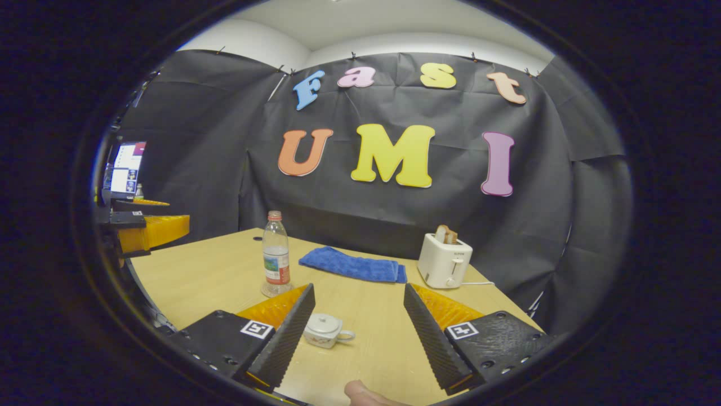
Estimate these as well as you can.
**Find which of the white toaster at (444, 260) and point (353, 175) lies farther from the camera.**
point (353, 175)

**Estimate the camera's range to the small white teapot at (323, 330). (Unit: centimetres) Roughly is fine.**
24 centimetres

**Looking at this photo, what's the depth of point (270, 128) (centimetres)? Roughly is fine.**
94 centimetres

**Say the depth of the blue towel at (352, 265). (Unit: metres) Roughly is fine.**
0.64 metres

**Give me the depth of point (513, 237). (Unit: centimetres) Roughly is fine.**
59 centimetres

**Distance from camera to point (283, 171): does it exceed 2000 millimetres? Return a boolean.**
false

